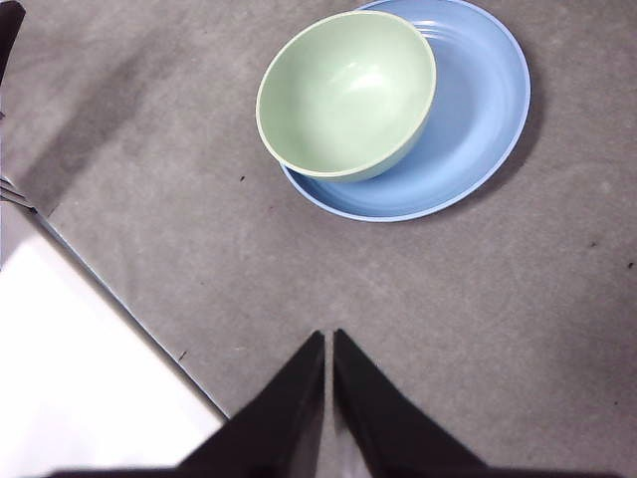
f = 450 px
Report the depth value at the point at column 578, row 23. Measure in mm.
approx. 353mm

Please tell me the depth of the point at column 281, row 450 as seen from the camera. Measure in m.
approx. 0.070m

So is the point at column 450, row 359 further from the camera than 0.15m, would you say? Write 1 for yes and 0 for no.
1

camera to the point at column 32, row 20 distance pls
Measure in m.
approx. 0.569m

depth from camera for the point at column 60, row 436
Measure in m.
approx. 0.371m

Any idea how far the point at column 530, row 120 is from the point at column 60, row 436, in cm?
approx. 45.2cm

